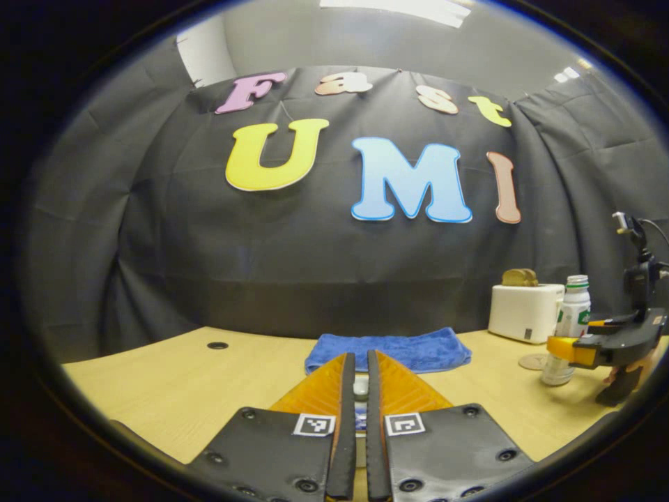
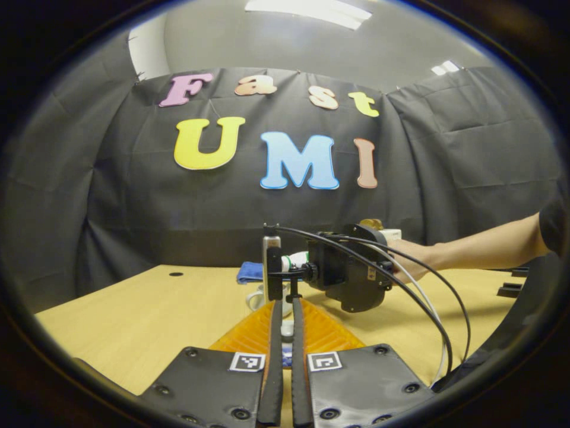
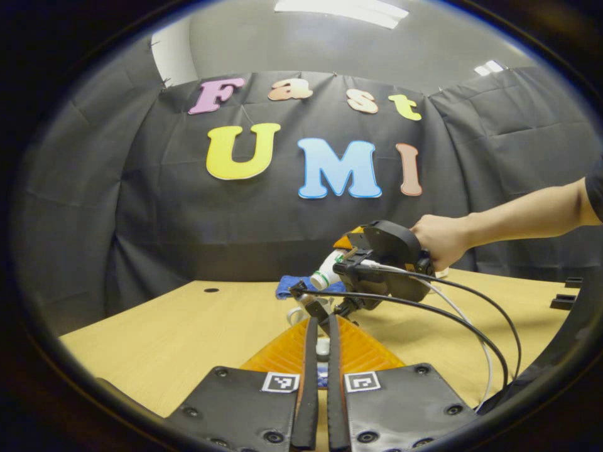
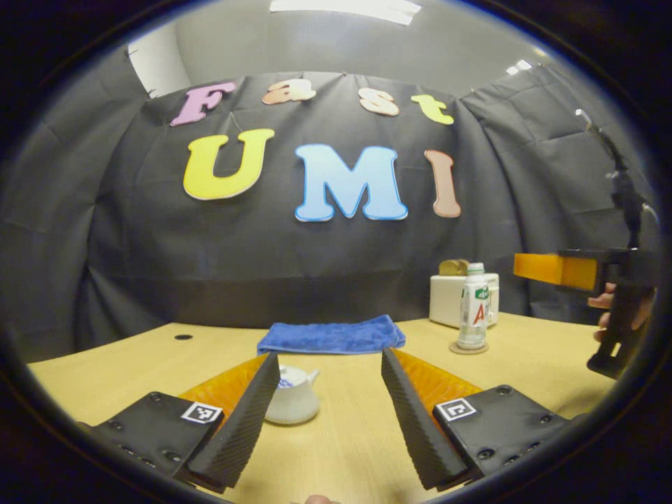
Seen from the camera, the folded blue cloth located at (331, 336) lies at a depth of 51.2cm.
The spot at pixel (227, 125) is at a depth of 70.6cm.
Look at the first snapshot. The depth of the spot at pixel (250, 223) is 62.4cm.
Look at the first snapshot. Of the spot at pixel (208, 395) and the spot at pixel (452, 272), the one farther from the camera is the spot at pixel (452, 272).
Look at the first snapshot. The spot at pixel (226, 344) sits 49.9cm from the camera.
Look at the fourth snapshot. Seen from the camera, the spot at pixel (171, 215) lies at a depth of 61.5cm.
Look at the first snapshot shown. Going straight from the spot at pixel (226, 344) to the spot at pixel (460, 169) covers 95.8cm.
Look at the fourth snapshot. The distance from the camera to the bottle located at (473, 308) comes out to 38.9cm.
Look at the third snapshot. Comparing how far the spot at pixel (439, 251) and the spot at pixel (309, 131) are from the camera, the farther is the spot at pixel (309, 131).
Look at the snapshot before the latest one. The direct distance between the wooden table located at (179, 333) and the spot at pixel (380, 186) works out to 96.1cm.
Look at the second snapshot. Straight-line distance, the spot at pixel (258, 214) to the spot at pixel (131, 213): 61.6cm.
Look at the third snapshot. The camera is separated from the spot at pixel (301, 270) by 81.3cm.
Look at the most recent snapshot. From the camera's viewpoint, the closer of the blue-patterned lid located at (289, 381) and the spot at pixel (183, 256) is the blue-patterned lid located at (289, 381).
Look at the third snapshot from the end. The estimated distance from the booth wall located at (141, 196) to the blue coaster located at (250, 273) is 64.1cm.
